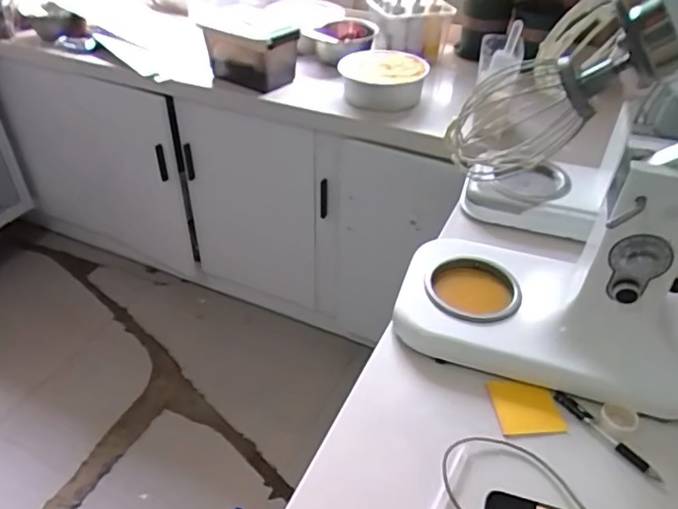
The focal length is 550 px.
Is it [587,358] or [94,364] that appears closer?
[587,358]

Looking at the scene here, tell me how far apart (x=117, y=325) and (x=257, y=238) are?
1.966 ft

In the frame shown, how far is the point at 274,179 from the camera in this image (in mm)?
1483

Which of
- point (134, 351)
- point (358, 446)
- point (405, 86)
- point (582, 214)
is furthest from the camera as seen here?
point (134, 351)

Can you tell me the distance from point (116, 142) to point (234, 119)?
0.458m

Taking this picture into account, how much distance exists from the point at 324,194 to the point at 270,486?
0.767 m

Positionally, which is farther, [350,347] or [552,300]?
[350,347]

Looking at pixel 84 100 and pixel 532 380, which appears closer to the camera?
pixel 532 380

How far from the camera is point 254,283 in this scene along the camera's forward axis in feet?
5.937

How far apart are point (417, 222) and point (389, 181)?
126 mm

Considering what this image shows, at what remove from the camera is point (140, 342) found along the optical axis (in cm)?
178.6

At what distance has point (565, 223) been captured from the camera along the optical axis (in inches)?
36.56

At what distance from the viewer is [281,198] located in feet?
4.983

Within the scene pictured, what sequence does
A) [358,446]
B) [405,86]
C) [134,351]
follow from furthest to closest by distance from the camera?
[134,351] > [405,86] > [358,446]

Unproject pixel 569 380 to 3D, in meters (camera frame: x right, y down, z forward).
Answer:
(0.282, 0.154, 0.678)

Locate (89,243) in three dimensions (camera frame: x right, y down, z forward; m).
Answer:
(-0.957, -0.044, 2.098)

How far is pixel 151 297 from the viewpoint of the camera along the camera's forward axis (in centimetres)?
191.9

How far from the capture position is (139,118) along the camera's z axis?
1.544m

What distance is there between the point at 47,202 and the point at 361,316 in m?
1.273

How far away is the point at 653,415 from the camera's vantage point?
65.4 cm

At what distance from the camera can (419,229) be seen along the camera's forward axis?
4.503 feet

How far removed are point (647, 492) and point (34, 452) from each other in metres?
1.436

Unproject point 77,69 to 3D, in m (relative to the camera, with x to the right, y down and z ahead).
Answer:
(-0.750, -0.530, 1.572)
